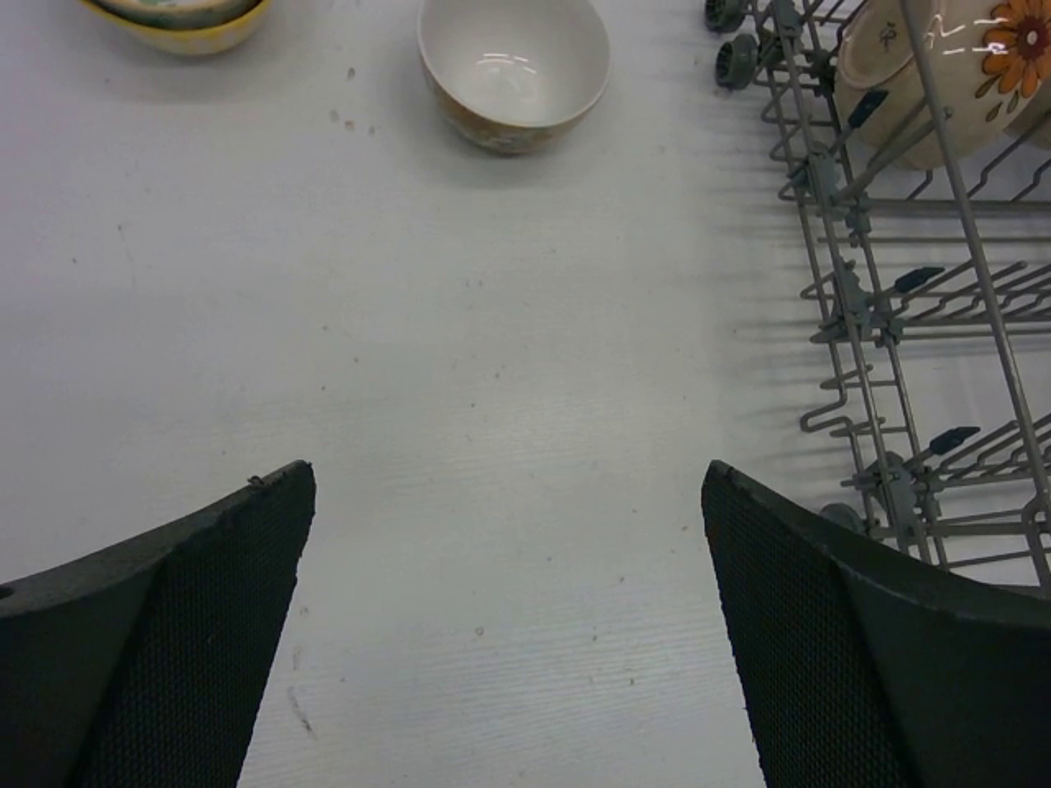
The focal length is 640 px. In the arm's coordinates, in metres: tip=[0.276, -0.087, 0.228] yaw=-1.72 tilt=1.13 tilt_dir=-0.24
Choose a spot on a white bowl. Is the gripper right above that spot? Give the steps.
White bowl: pixel (516, 69)
Going straight down, the gripper lands at: (436, 549)
Offset right in the image ≈ 0.037 m
Offset up in the image ≈ 0.313 m
Image right, in the arm's axes = (cos(yaw), sin(yaw)) = (cos(-1.72), sin(-1.72)) = (-0.149, -0.989)
Image up, in the arm's axes = (-sin(yaw), cos(yaw)) = (0.989, -0.149)
Move = offset right × image right + offset up × image up = 0.037 × (-0.149, -0.989) + 0.313 × (0.989, -0.149) = (0.304, -0.083) m
New position = tip + move = (0.276, -0.087) + (0.304, -0.083) = (0.580, -0.170) m
Length of the move = √(0.304² + (-0.083)²) = 0.315 m
Lined up (within 0.02 m)? 0.315 ≥ 0.02, so no
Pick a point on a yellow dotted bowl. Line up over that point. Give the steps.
Yellow dotted bowl: pixel (214, 40)
Going straight down, the gripper lands at: (436, 549)
Offset right in the image ≈ -0.137 m
Offset up in the image ≈ 0.266 m
Image right, in the arm's axes = (cos(yaw), sin(yaw)) = (cos(-1.72), sin(-1.72)) = (-0.149, -0.989)
Image up, in the arm's axes = (-sin(yaw), cos(yaw)) = (0.989, -0.149)
Move = offset right × image right + offset up × image up = -0.137 × (-0.149, -0.989) + 0.266 × (0.989, -0.149) = (0.283, 0.096) m
New position = tip + move = (0.276, -0.087) + (0.283, 0.096) = (0.559, 0.009) m
Length of the move = √(0.283² + 0.096²) = 0.299 m
Lined up before moving (within 0.02 m)? 0.299 ≥ 0.02, so no
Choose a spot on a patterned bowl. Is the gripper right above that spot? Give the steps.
Patterned bowl: pixel (987, 45)
Going straight down, the gripper lands at: (436, 549)
Offset right in the image ≈ 0.266 m
Offset up in the image ≈ 0.256 m
Image right, in the arm's axes = (cos(yaw), sin(yaw)) = (cos(-1.72), sin(-1.72)) = (-0.149, -0.989)
Image up, in the arm's axes = (-sin(yaw), cos(yaw)) = (0.989, -0.149)
Move = offset right × image right + offset up × image up = 0.266 × (-0.149, -0.989) + 0.256 × (0.989, -0.149) = (0.214, -0.301) m
New position = tip + move = (0.276, -0.087) + (0.214, -0.301) = (0.490, -0.388) m
Length of the move = √(0.214² + (-0.301)²) = 0.369 m
Lined up (within 0.02 m)? 0.369 ≥ 0.02, so no
